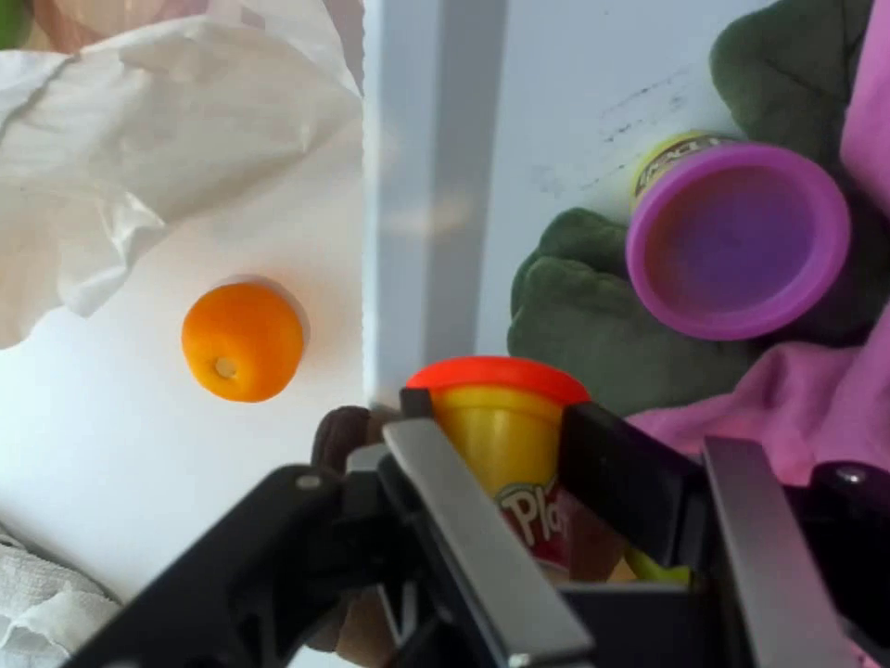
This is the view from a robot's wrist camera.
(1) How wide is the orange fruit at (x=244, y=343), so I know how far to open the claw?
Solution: 7.6 centimetres
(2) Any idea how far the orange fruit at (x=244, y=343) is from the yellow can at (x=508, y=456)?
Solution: 28.5 centimetres
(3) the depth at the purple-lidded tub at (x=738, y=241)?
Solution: 17.7 centimetres
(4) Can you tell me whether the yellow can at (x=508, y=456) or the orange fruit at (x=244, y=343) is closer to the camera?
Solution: the yellow can
